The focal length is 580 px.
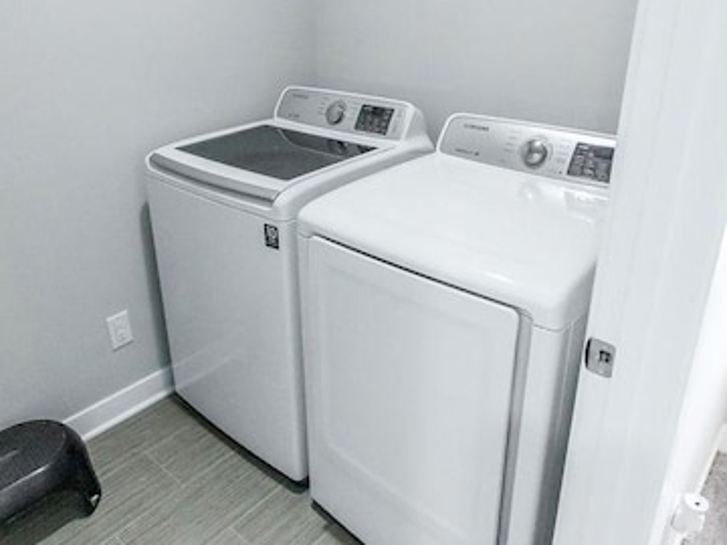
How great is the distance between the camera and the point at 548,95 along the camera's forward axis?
173 cm

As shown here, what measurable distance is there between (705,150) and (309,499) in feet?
4.94

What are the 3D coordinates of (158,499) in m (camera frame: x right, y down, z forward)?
(-0.62, 0.68, 1.82)

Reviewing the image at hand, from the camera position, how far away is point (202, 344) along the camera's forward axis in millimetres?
1870

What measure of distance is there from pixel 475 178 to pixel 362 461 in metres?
0.79

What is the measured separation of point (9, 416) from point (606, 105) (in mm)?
2000

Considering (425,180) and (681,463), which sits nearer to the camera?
(681,463)

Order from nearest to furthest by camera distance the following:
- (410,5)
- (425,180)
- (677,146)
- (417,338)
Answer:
(677,146) < (417,338) < (425,180) < (410,5)

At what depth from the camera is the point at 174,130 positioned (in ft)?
6.21

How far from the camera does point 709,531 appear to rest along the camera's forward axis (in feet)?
5.77

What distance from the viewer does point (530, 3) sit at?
1.66 metres

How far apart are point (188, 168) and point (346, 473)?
0.93m

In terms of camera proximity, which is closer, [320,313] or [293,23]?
[320,313]

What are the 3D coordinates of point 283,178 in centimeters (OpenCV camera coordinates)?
(-21, -26, 154)

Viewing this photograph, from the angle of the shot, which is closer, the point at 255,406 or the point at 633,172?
the point at 633,172

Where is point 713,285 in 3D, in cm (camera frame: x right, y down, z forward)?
(49, 1, 83)

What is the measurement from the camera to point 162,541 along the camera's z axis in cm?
170

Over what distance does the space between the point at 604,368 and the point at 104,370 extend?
167cm

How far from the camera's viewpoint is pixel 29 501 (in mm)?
1601

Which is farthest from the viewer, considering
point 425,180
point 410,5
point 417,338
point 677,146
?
point 410,5

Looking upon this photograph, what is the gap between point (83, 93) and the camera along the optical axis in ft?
5.40

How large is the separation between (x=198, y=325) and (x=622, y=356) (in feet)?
4.32

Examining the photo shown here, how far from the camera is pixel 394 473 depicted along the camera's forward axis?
1.42 metres
